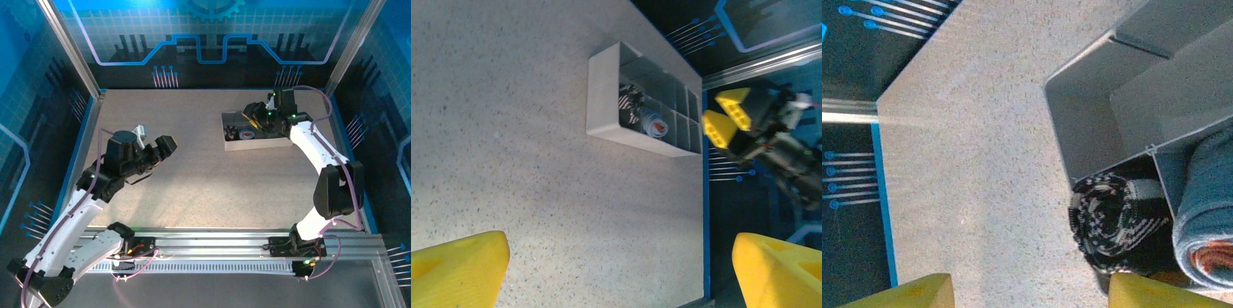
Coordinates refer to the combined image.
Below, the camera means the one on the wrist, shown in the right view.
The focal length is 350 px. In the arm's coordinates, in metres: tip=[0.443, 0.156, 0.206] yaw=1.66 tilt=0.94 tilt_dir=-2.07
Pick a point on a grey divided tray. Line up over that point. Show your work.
Grey divided tray: pixel (1083, 124)
Where the gripper would land: (1189, 239)
Gap right in the picture: about -0.101 m
Gap up in the picture: about 0.064 m
Picture right, in the arm's axes = (cos(yaw), sin(yaw)) = (cos(1.66), sin(1.66)) = (-0.089, 0.996)
Picture up, in the arm's axes = (-sin(yaw), cos(yaw)) = (-0.996, -0.089)
Move = gap right * picture right + gap up * picture up = -0.101 * (-0.089, 0.996) + 0.064 * (-0.996, -0.089) = (-0.055, -0.106) m
Target = tip + move = (0.443, 0.156) + (-0.055, -0.106) = (0.388, 0.050) m
Distance to move = sqrt((-0.055)^2 + (-0.106)^2) = 0.119 m
Lined up before moving (within 0.02 m)? 0.119 >= 0.02, so no
